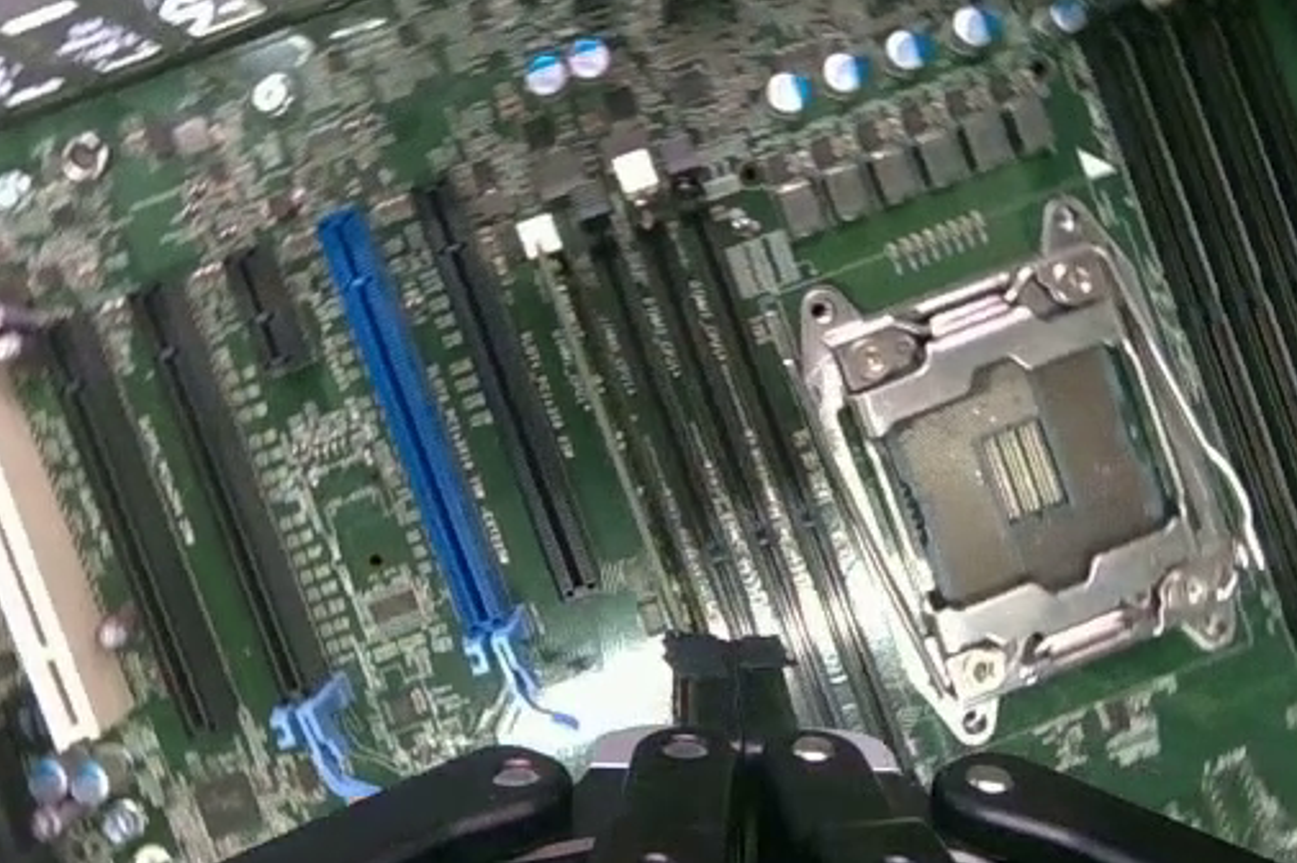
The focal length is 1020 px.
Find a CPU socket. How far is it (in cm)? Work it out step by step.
Position in the image: (1013, 435)
Edges: (956, 289), (1101, 655)
Size in the image = sqrt((1101 - 956)^2 + (655 - 289)^2) = 394 px
Actual size ≈ 8.3 cm
Depth = focal length * actual size / size in the image = 1020 * 8.3 / 394 = 21.5 cm
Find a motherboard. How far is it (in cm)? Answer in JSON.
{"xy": [835, 245], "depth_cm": 21.6}
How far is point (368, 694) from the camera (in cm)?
21.3
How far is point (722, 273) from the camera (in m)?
0.211
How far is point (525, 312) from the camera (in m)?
0.214
